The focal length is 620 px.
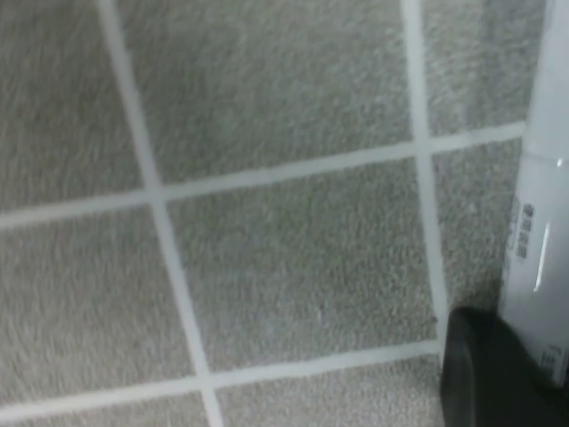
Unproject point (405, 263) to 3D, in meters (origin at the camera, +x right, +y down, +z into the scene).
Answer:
(0.023, 0.009, 0.115)

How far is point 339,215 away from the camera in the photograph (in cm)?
11.4

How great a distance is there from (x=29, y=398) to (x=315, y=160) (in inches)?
2.98

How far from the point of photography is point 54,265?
0.390ft

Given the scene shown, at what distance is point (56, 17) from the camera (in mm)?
106

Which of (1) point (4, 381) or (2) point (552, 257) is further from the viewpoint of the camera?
(1) point (4, 381)

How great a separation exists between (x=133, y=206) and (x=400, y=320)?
0.179ft

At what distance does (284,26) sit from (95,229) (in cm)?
5.0

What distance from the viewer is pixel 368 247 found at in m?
0.115

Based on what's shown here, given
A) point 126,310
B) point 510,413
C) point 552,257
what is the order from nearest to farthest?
point 510,413, point 552,257, point 126,310

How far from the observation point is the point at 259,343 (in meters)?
0.122

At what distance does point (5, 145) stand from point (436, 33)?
7.7 centimetres

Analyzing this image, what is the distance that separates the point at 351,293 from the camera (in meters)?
0.118

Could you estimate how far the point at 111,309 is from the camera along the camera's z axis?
0.396ft

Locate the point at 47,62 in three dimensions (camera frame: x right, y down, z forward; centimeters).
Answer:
(-4.0, -2.6, 10.8)

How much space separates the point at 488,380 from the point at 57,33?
87mm

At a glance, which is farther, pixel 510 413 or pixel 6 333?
pixel 6 333

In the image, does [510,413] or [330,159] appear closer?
[510,413]

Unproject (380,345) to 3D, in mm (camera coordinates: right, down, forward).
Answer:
(19, 26, 121)

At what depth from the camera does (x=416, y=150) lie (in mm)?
109

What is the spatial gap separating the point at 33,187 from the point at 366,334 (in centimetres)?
6.7

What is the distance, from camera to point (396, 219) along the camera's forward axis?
0.371ft

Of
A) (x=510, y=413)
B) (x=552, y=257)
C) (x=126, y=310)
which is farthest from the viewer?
(x=126, y=310)
